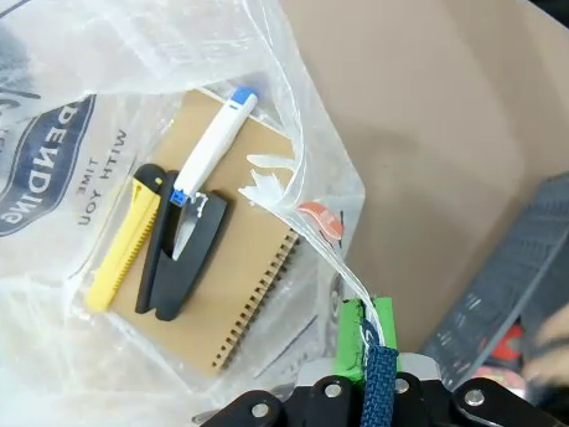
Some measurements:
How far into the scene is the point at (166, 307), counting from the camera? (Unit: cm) 36.7 centimetres
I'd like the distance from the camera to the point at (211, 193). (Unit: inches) 14.0 inches
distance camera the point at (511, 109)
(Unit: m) 0.353 metres
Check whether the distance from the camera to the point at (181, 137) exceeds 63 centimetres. Nope
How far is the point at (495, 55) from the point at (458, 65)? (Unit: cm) 3.8 centimetres
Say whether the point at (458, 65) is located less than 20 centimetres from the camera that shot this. Nope
